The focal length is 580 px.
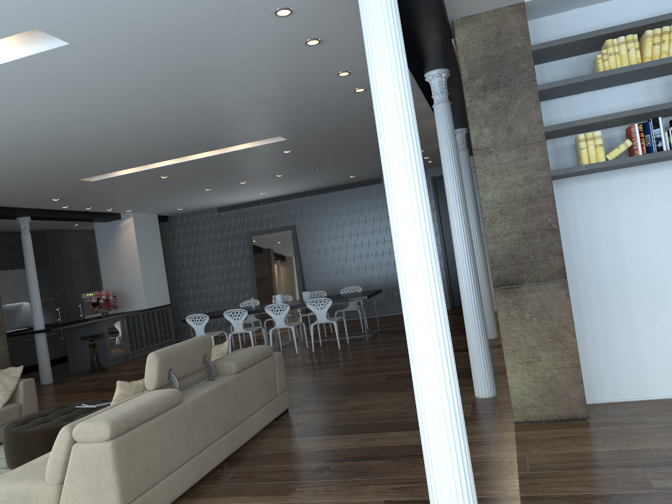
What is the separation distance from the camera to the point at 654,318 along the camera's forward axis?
14.2 ft

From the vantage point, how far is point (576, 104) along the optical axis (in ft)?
14.5

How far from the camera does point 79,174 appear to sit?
7719 mm

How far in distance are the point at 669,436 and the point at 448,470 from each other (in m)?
2.14

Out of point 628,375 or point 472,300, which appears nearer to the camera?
point 628,375

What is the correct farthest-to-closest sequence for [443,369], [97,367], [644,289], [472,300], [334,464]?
[97,367], [472,300], [644,289], [334,464], [443,369]

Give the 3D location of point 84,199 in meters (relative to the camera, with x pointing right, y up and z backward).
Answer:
(-4.22, 0.88, -9.78)

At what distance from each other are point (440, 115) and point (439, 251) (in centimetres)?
744

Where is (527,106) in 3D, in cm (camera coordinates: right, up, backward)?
(137, 104, -415)

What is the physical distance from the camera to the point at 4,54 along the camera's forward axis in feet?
12.6

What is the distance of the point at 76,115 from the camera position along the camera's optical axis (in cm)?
520

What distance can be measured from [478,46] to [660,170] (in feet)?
5.33

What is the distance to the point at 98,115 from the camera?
530 centimetres

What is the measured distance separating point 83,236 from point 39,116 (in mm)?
9678

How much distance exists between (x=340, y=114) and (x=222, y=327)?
27.6 ft

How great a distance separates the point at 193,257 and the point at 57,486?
1091 cm

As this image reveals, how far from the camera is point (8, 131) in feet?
17.6

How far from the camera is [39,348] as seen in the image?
9.96m

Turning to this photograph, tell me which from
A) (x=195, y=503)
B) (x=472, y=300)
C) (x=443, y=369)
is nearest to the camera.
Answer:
(x=443, y=369)

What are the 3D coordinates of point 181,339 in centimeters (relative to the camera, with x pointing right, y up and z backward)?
(-375, -213, -1412)

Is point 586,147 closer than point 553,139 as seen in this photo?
Yes

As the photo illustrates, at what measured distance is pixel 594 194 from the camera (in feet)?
14.5
